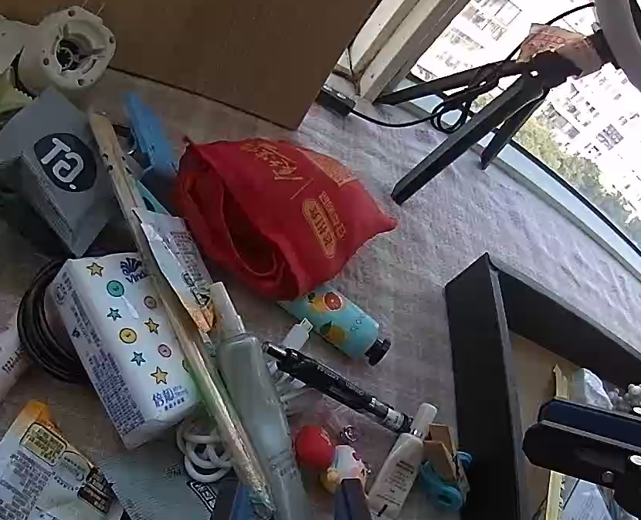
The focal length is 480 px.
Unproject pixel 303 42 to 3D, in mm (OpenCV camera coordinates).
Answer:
(-10, -158, 317)

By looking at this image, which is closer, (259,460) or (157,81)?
(259,460)

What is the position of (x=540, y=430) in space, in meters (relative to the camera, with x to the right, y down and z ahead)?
(0.088, 0.062, 0.164)

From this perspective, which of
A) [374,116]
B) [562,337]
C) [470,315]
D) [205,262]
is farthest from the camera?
[374,116]

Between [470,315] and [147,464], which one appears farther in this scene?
[470,315]

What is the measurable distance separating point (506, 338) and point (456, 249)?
0.123 metres

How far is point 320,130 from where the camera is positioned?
385 mm

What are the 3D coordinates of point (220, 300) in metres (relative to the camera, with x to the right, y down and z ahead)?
(-0.042, 0.016, 0.195)

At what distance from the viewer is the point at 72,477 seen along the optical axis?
0.491 feet

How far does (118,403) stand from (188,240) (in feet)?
0.315

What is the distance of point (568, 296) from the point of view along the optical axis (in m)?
0.467

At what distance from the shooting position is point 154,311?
0.181m

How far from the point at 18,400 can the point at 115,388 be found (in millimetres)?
52

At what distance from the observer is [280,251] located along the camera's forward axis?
0.236 metres

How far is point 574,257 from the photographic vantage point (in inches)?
21.07

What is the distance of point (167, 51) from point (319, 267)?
201 millimetres

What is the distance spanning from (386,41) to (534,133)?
236 millimetres

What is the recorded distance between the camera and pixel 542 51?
33.6 centimetres

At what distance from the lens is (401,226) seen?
36.1cm

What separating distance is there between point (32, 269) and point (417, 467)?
21.9cm

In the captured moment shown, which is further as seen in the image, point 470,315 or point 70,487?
point 470,315

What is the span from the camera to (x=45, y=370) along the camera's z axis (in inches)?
6.38

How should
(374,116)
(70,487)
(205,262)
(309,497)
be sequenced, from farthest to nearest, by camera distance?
(374,116) > (205,262) > (309,497) > (70,487)
